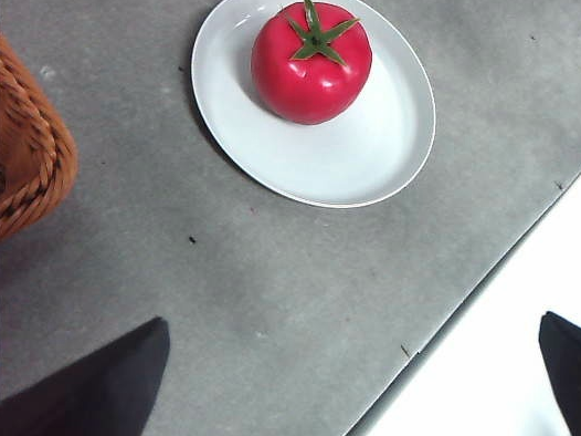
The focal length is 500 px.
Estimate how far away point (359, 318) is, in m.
0.339
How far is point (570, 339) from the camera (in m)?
0.105
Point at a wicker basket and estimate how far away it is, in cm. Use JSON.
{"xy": [34, 146], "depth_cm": 24.1}
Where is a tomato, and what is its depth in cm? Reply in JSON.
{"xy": [312, 54], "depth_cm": 32.2}
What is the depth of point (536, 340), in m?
0.389
